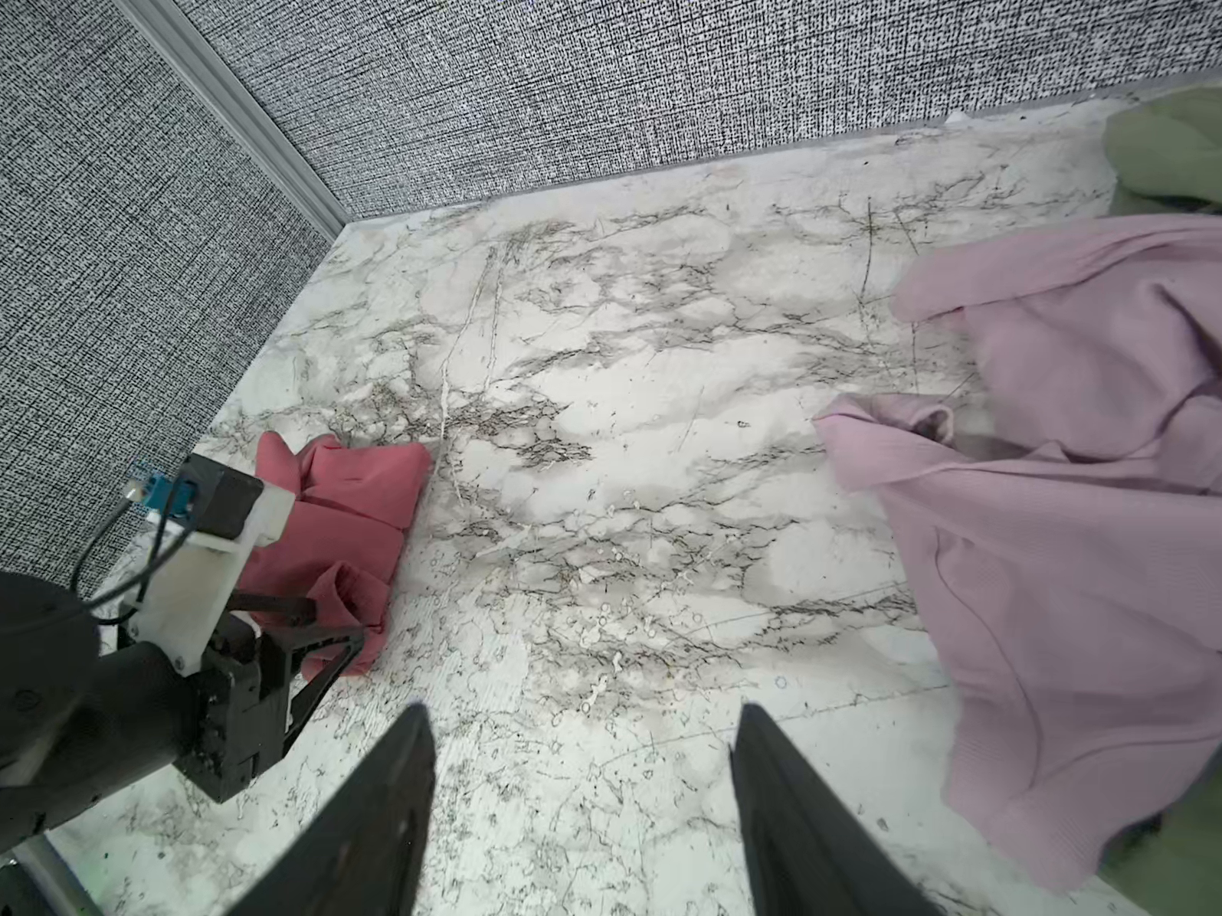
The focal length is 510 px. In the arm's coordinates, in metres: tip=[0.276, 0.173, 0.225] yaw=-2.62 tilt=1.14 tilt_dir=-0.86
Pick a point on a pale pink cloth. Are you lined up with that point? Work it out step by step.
Pale pink cloth: at (1107, 492)
Spot straight below the gripper: (749, 801)
Gap right in the picture ≈ 0.157 m
Gap up in the picture ≈ 0.081 m
Picture right, in the arm's axes = (cos(yaw), sin(yaw)) = (cos(-2.62), sin(-2.62)) = (-0.867, -0.498)
Picture up, in the arm's axes = (-sin(yaw), cos(yaw)) = (0.498, -0.867)
Move = gap right · picture right + gap up · picture up = 0.157 · (-0.867, -0.498) + 0.081 · (0.498, -0.867) = (-0.096, -0.148) m
New position = tip + move = (0.276, 0.173) + (-0.096, -0.148) = (0.180, 0.025) m
Length of the move = √((-0.096)² + (-0.148)²) = 0.176 m
Lined up (within 0.02 m)? 0.176 ≥ 0.02, so no
